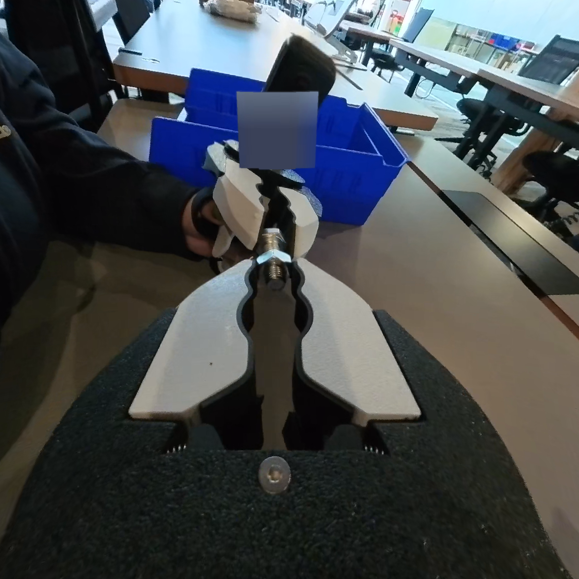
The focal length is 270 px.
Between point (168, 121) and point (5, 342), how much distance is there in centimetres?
23.7

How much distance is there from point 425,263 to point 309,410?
0.35m

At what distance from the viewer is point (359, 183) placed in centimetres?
33.7

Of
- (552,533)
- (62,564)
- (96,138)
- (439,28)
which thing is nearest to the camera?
(62,564)

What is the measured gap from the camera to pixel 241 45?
85.9cm

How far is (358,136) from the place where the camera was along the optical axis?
17.89 inches

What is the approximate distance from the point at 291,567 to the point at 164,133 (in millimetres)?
335

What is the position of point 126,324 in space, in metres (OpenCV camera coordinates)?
(-0.137, 0.029, 0.224)

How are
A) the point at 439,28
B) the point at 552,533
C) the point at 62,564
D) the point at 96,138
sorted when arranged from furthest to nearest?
1. the point at 439,28
2. the point at 96,138
3. the point at 552,533
4. the point at 62,564

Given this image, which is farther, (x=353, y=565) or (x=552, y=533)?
(x=552, y=533)

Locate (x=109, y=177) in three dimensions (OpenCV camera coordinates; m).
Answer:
(-0.168, -0.104, 0.245)

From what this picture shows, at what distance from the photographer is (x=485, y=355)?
0.942 feet

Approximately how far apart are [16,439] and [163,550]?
19.9 centimetres

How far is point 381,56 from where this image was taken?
12.428 feet

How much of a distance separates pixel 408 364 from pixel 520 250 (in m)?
0.50

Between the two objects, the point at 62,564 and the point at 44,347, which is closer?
the point at 62,564

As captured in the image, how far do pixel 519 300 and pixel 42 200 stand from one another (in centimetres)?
51.6

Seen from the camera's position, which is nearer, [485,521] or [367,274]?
[485,521]

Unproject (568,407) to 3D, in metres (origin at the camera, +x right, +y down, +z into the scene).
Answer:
(0.255, 0.108, 0.268)

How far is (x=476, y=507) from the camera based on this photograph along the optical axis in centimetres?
5.0

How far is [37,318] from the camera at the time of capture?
210 mm

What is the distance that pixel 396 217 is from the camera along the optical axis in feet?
1.42

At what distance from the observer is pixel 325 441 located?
0.20 metres
